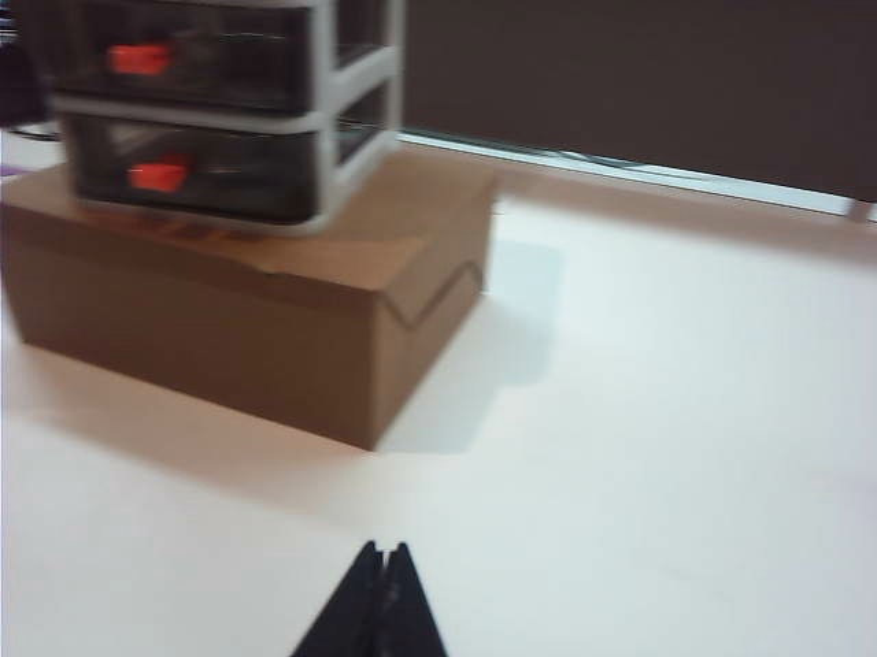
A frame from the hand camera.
Operator: How long is the bottom drawer near x=251, y=177, measured along its longest visible side in cm? Digits only.
Robot: 11.4
Operator: What's the distance from my viewpoint to the bottom drawer near x=251, y=177 in cm? Digits only.
Robot: 28.3
Operator: Where along the depth axis is the brown cardboard box near x=311, y=334, counting from the camera in cm? Digits only.
Robot: 28.2
Operator: Based on this photo, what's the distance between the bottom drawer near x=251, y=177 and the brown cardboard box near x=311, y=334 in cm? Digits only.
Robot: 7.7
